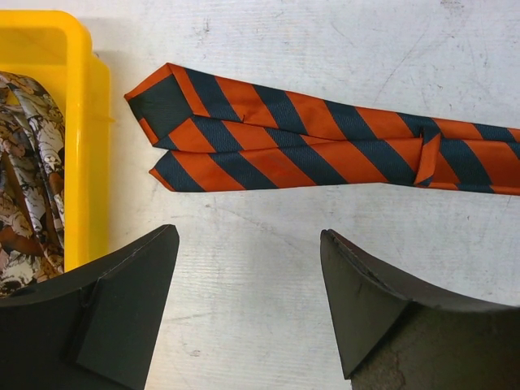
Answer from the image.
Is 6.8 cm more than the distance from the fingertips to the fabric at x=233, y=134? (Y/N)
N
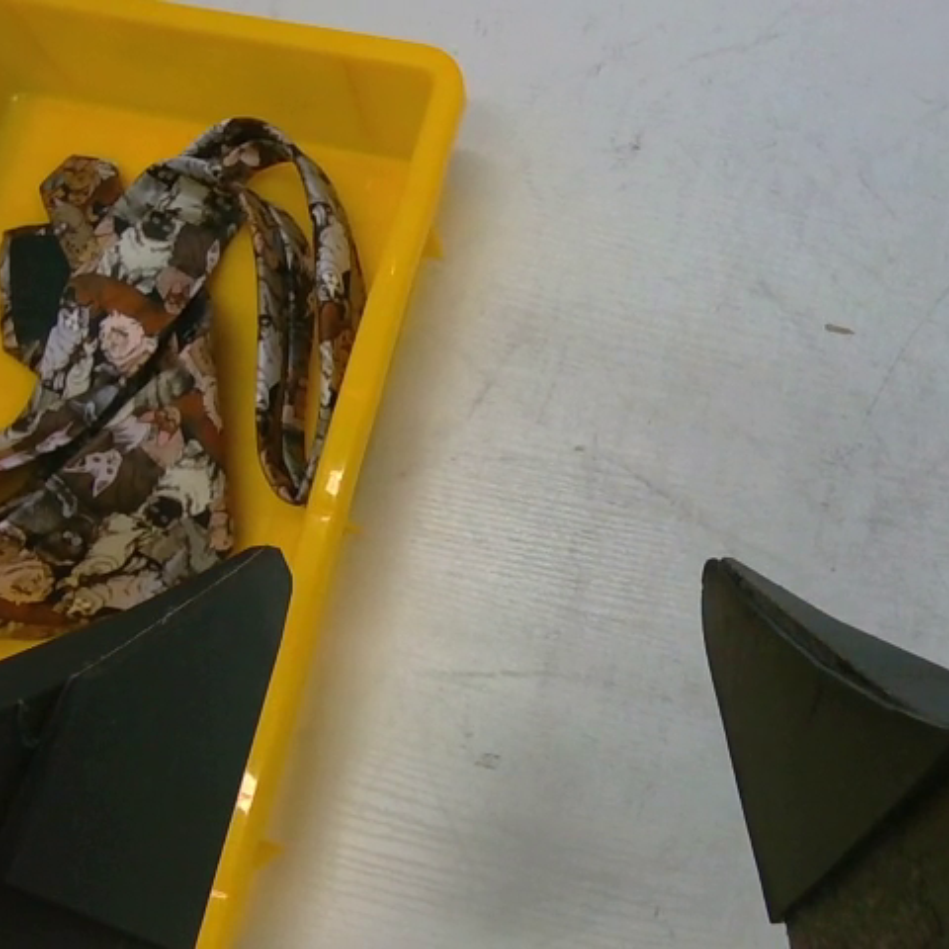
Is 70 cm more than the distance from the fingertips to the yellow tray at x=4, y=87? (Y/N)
Y
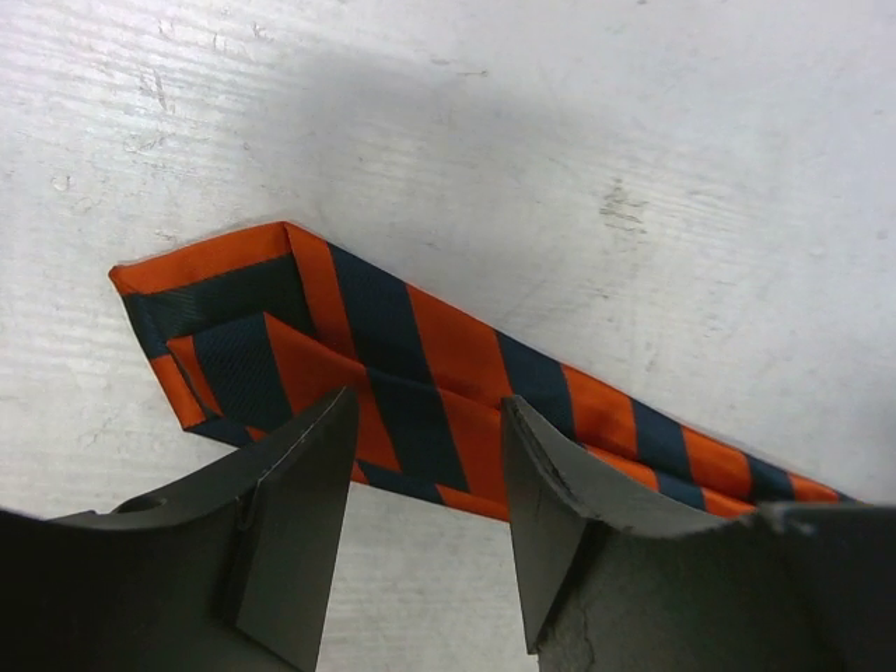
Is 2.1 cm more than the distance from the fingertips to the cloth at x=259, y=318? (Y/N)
N
